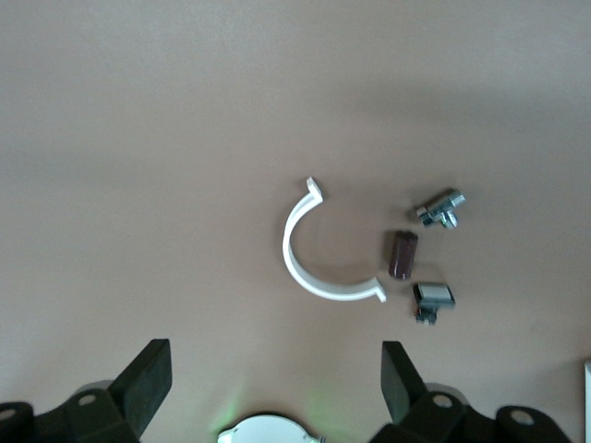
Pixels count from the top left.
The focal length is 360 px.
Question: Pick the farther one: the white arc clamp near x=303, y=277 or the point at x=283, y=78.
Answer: the white arc clamp near x=303, y=277

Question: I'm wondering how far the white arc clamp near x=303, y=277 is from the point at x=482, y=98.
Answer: 30.8cm

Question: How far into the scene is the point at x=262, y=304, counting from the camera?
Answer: 53.4cm

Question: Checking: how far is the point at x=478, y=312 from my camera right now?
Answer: 52.8cm

